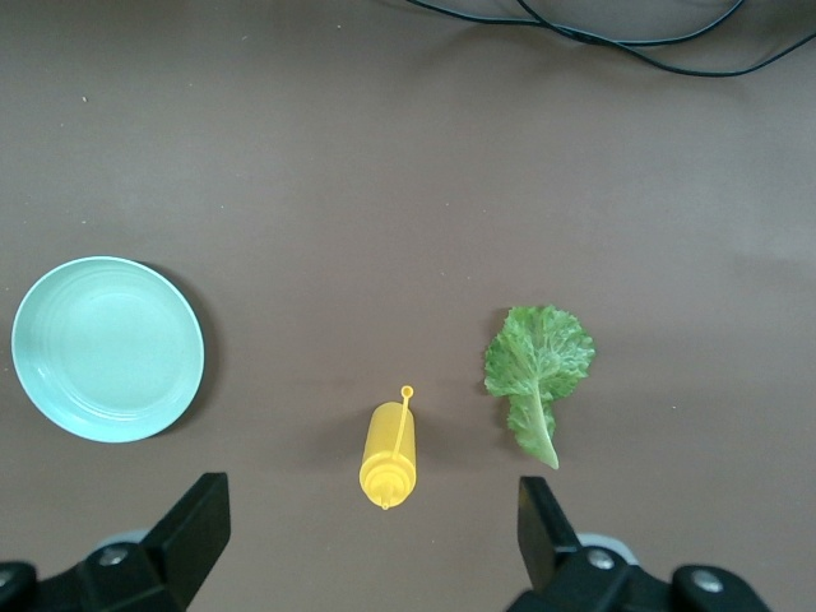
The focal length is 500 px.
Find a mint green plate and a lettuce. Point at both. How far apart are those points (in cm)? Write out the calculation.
Mint green plate: pixel (106, 337), depth ≈ 53.0 cm
Lettuce: pixel (539, 356), depth ≈ 52.9 cm
Gap in the image plane ≈ 46.8 cm
Depth gap = 53.0 - 52.9 = 0.1 cm
Total distance = √(gap in the image plane² + depth gap²) = √(46.8² + 0.1²) = 46.8 cm
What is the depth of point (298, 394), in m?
0.547
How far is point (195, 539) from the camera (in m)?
0.126
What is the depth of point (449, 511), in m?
0.567
